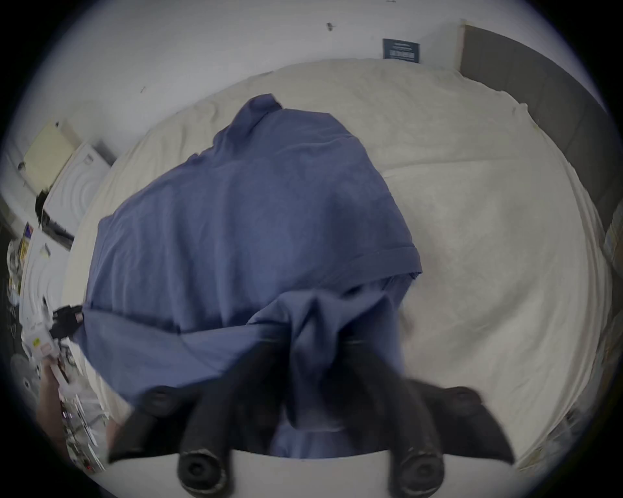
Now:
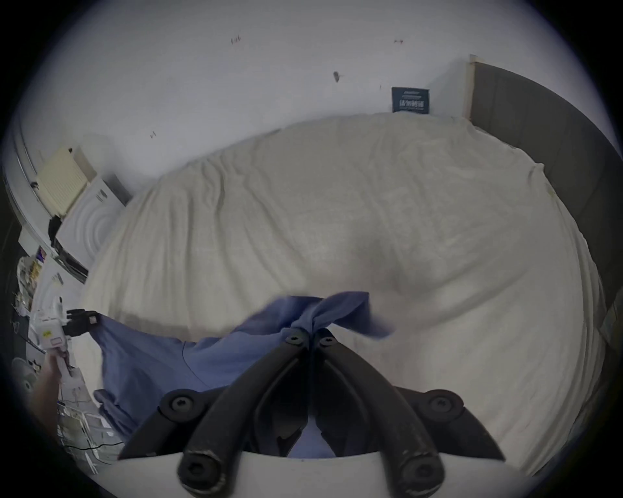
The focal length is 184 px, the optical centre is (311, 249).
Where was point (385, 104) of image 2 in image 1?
[376, 52]
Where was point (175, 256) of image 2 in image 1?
[166, 163]
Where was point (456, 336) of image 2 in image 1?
[467, 180]
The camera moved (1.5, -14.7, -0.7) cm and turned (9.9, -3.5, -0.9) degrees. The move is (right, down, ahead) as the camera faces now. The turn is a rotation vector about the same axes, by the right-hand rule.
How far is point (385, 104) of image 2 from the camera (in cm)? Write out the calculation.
In image 1: (376, 52)
Lens distortion: too large to triangulate
Depth by eye: about 58.3 cm
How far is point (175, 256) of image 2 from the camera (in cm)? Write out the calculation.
In image 1: (166, 163)
Lens distortion: too large to triangulate
Depth by eye: about 33.2 cm
